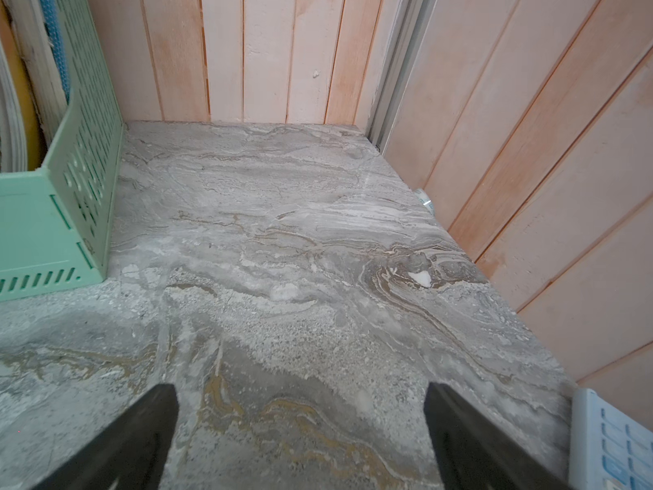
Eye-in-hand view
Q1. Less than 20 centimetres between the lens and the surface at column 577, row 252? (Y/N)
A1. N

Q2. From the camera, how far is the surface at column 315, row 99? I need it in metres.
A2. 0.447 metres

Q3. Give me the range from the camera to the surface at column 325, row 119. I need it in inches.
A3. 18.6 inches

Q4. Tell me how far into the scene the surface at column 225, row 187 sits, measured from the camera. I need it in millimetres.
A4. 307 millimetres

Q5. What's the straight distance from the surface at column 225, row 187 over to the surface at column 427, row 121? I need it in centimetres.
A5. 30.9 centimetres

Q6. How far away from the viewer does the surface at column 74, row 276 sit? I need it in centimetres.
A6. 18.3 centimetres

